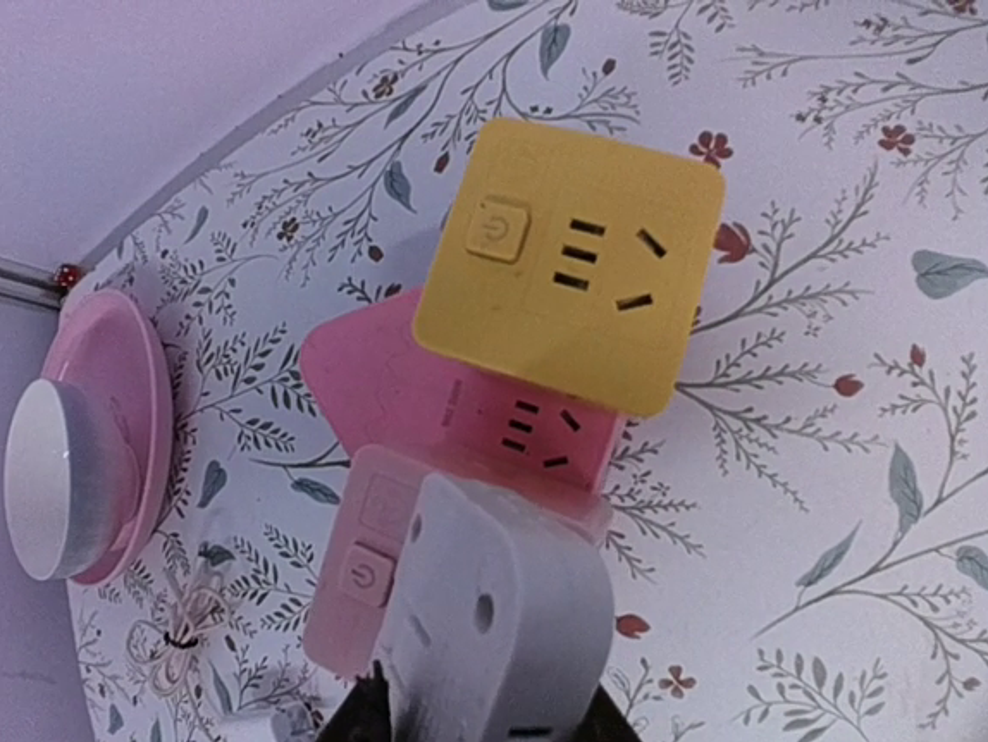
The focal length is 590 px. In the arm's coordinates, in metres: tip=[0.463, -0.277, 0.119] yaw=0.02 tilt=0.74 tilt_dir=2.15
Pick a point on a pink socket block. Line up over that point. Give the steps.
Pink socket block: at (386, 391)
Where the gripper would land: (477, 702)
Error right in the image ≈ -0.048 m
Error up in the image ≈ 0.066 m
Image right, in the arm's axes = (cos(yaw), sin(yaw)) = (cos(0.02), sin(0.02)) = (1.000, 0.020)
Image up, in the arm's axes = (-sin(yaw), cos(yaw)) = (-0.020, 1.000)
Move = error right × image right + error up × image up = -0.048 × (1.000, 0.020) + 0.066 × (-0.020, 1.000) = (-0.049, 0.065) m
Target = tip + move = (0.463, -0.277) + (-0.049, 0.065) = (0.414, -0.212) m
Distance to move = √((-0.049)² + 0.065²) = 0.081 m
Lined up before moving (within 0.02 m)? 0.081 ≥ 0.02, so no
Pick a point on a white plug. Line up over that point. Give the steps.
White plug: at (493, 644)
Where the gripper would land: (477, 702)
Error right in the image ≈ 0.012 m
Error up in the image ≈ 0.017 m
Image right, in the arm's axes = (cos(yaw), sin(yaw)) = (cos(0.02), sin(0.02)) = (1.000, 0.020)
Image up, in the arm's axes = (-sin(yaw), cos(yaw)) = (-0.020, 1.000)
Move = error right × image right + error up × image up = 0.012 × (1.000, 0.020) + 0.017 × (-0.020, 1.000) = (0.012, 0.017) m
Target = tip + move = (0.463, -0.277) + (0.012, 0.017) = (0.475, -0.260) m
Distance to move = √(0.012² + 0.017²) = 0.021 m
Lined up before moving (within 0.02 m)? 0.021 ≥ 0.02, so no
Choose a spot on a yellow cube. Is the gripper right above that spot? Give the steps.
Yellow cube: at (567, 279)
Where the gripper would land: (477, 702)
Error right in the image ≈ 0.011 m
Error up in the image ≈ 0.082 m
Image right, in the arm's axes = (cos(yaw), sin(yaw)) = (cos(0.02), sin(0.02)) = (1.000, 0.020)
Image up, in the arm's axes = (-sin(yaw), cos(yaw)) = (-0.020, 1.000)
Move = error right × image right + error up × image up = 0.011 × (1.000, 0.020) + 0.082 × (-0.020, 1.000) = (0.009, 0.082) m
Target = tip + move = (0.463, -0.277) + (0.009, 0.082) = (0.472, -0.195) m
Distance to move = √(0.009² + 0.082²) = 0.082 m
Lined up (within 0.02 m)? 0.082 ≥ 0.02, so no
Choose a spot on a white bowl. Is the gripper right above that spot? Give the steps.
White bowl: at (73, 472)
Where the gripper would land: (477, 702)
Error right in the image ≈ -0.258 m
Error up in the image ≈ 0.043 m
Image right, in the arm's axes = (cos(yaw), sin(yaw)) = (cos(0.02), sin(0.02)) = (1.000, 0.020)
Image up, in the arm's axes = (-sin(yaw), cos(yaw)) = (-0.020, 1.000)
Move = error right × image right + error up × image up = -0.258 × (1.000, 0.020) + 0.043 × (-0.020, 1.000) = (-0.259, 0.038) m
Target = tip + move = (0.463, -0.277) + (-0.259, 0.038) = (0.204, -0.239) m
Distance to move = √((-0.259)² + 0.038²) = 0.262 m
Lined up (within 0.02 m)? 0.262 ≥ 0.02, so no
